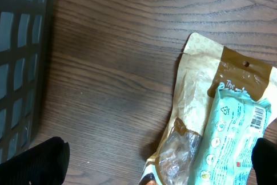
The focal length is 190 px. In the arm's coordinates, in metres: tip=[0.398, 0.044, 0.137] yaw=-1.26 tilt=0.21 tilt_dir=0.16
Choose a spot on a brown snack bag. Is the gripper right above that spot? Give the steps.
Brown snack bag: at (200, 93)
Where the gripper would land: (150, 80)
Offset right in the picture ~ 0.056 m
Offset up in the picture ~ -0.009 m
Picture right, in the arm's axes = (cos(yaw), sin(yaw)) = (cos(-1.26), sin(-1.26)) = (0.306, -0.952)
Picture up, in the arm's axes = (-sin(yaw), cos(yaw)) = (0.952, 0.306)
Move = offset right * picture right + offset up * picture up = 0.056 * (0.306, -0.952) + (-0.009) * (0.952, 0.306) = (0.009, -0.056) m
Goal = tip + move = (0.398, 0.044) + (0.009, -0.056) = (0.407, -0.012) m
Distance to move = sqrt(0.009**2 + (-0.056)**2) = 0.057 m
Lined up (within 0.02 m)? 0.057 >= 0.02, so no
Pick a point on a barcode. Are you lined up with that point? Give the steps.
Barcode: at (258, 116)
Where the gripper would land: (150, 80)
Offset right in the picture ~ 0.126 m
Offset up in the picture ~ -0.034 m
Picture right, in the arm's axes = (cos(yaw), sin(yaw)) = (cos(-1.26), sin(-1.26)) = (0.306, -0.952)
Picture up, in the arm's axes = (-sin(yaw), cos(yaw)) = (0.952, 0.306)
Move = offset right * picture right + offset up * picture up = 0.126 * (0.306, -0.952) + (-0.034) * (0.952, 0.306) = (0.006, -0.130) m
Goal = tip + move = (0.398, 0.044) + (0.006, -0.130) = (0.404, -0.086) m
Distance to move = sqrt(0.006**2 + (-0.130)**2) = 0.130 m
Lined up (within 0.02 m)? 0.130 >= 0.02, so no
